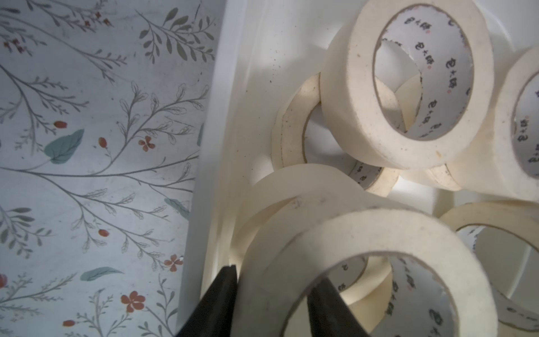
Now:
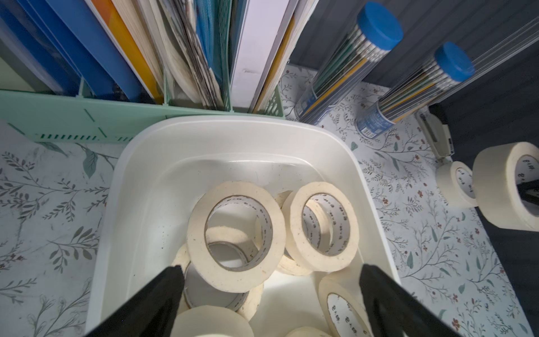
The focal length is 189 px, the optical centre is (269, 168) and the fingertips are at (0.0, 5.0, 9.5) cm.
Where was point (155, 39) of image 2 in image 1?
out of view
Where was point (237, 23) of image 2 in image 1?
out of view
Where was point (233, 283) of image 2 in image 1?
[394, 150]
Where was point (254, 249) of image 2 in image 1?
[401, 126]
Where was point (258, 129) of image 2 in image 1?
out of view
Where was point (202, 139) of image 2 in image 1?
out of view
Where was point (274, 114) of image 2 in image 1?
out of view
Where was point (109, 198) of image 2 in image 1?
out of view
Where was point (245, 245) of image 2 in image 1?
[391, 115]
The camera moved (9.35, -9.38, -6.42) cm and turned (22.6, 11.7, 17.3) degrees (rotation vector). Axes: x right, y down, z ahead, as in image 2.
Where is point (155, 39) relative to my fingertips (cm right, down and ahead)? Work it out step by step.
Match in image 1: out of view, so can't triangulate
Depth by eye ≈ 20.8 cm
Right of the camera ≈ -12.5 cm
Down from the camera ≈ -13.3 cm
Offset = (right, down, depth) - fingertips = (-12.5, -13.3, 20.8) - (0.0, 5.0, 9.5) = (-12.5, -18.3, 11.3) cm
Would closing now pinch that exact spot? no
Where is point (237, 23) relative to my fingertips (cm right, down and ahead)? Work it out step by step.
Match in image 1: out of view, so can't triangulate
Depth by eye ≈ 21.8 cm
Right of the camera ≈ -3.6 cm
Down from the camera ≈ -15.7 cm
Offset = (right, down, depth) - fingertips = (-3.6, -15.7, 21.8) - (0.0, 5.0, 9.5) = (-3.6, -20.7, 12.3) cm
Would closing now pinch that exact spot? no
